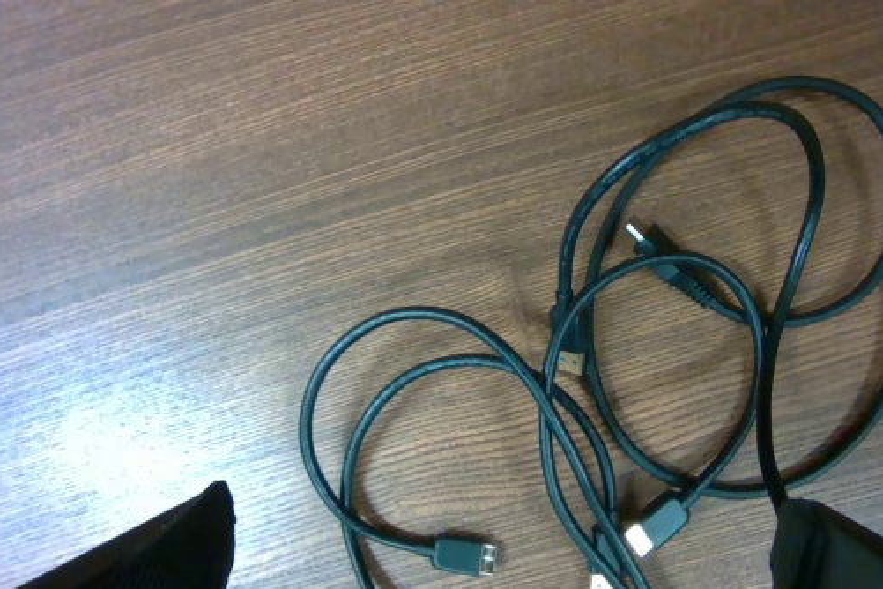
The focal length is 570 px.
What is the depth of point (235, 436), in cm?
26.5
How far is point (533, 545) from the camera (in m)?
0.249
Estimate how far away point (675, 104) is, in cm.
27.6
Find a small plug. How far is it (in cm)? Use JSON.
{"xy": [466, 556], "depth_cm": 24.2}
